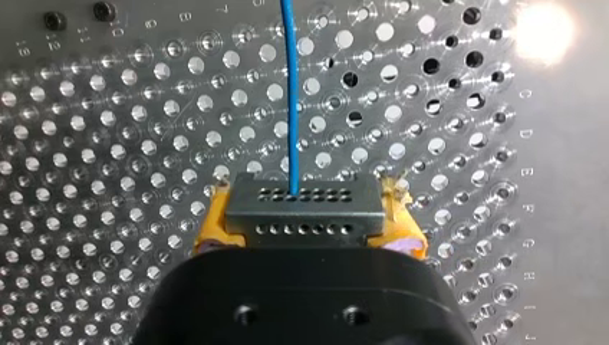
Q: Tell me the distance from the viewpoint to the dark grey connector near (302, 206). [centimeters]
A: Approx. 12.0 cm
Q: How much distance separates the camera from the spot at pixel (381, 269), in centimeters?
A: Approx. 8.2 cm
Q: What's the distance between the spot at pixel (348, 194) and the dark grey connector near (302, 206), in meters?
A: Approx. 0.015 m
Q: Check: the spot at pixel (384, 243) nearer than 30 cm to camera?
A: Yes
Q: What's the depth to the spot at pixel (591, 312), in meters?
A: Approx. 0.240 m
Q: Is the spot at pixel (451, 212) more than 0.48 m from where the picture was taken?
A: No
